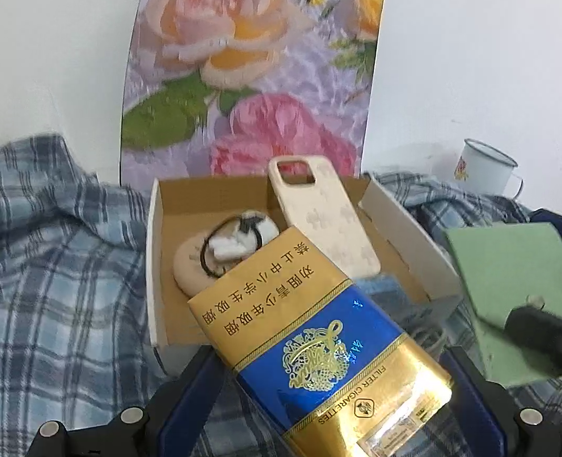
Prompt: Which one is farther, camera-wise: the spot at pixel [288, 365] or the spot at pixel [284, 237]?
Response: The spot at pixel [284, 237]

Prompt: How far into the scene is the spot at pixel [441, 385], counting from the camera?
Response: 85 mm

Prompt: Which is closer to where the photo was taken from, the spot at pixel [390, 391] or the spot at pixel [194, 47]?
Response: The spot at pixel [390, 391]

Prompt: Distance of the spot at pixel [451, 361] from the lens?
Response: 91 mm

Prompt: I'd like to know the distance between the spot at pixel [451, 361] and the spot at pixel [288, 365].
Response: 56 mm

Prompt: Range to the spot at pixel [171, 323]?
Response: 217 mm

Prompt: Between the spot at pixel [171, 323] and the spot at pixel [284, 237], what's the distance?
Response: 140 mm

